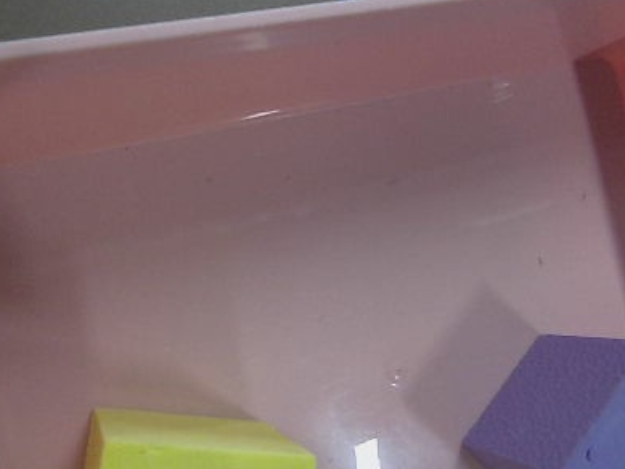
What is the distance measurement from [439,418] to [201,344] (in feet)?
0.343

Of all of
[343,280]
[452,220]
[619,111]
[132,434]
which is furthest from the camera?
[619,111]

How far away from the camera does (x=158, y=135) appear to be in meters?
0.276

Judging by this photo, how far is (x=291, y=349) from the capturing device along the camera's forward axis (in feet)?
0.951

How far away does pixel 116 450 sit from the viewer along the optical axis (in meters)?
0.208

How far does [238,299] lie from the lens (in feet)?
0.931

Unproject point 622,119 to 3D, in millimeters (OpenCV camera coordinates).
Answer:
(147, -55, 358)

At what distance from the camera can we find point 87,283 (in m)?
0.264

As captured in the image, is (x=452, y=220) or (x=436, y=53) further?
(x=452, y=220)

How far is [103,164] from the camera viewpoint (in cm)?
27.0

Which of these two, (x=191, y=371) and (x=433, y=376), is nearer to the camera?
(x=191, y=371)

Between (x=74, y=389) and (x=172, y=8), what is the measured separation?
5.79 inches

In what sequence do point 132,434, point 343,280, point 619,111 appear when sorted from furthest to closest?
1. point 619,111
2. point 343,280
3. point 132,434

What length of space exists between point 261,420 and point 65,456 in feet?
0.233

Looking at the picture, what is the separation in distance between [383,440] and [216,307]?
8.6 centimetres

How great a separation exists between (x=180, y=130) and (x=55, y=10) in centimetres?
6.3

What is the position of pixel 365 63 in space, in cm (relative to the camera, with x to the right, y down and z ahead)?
(1.8, -5.8, 25.3)

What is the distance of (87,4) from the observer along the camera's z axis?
27.5 cm

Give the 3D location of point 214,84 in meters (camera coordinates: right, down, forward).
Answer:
(-0.031, -0.047, 0.231)

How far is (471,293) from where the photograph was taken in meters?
0.320

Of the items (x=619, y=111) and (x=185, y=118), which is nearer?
(x=185, y=118)

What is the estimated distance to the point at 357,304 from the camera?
0.988 ft

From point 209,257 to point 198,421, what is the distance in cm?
6.0
